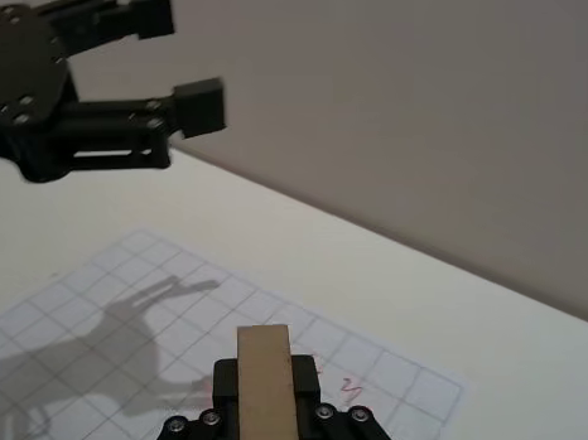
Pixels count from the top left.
- Check: the spot at pixel (541, 197) nearer than 30 inches to camera?
- Yes.
- Estimate the camera's range to the spot at pixel (367, 82).
- 15.1 inches.
- What's the range from the camera to the stamp seen at (264, 393)?
- 5.8 inches.
- Give me the range from the camera to the spot at pixel (476, 91).
- 13.5 inches.
- Estimate the distance from the camera to the spot at pixel (432, 120).
- 14.5 inches.
- How far does the spot at pixel (404, 163) lie from the point of view of this shot?
- 15.7 inches.
- How far is the spot at pixel (432, 120) to the stamp seen at (264, 393)?
- 10.9 inches.
- What's the distance to the spot at pixel (506, 417) from the camera position?
- 11.4 inches.
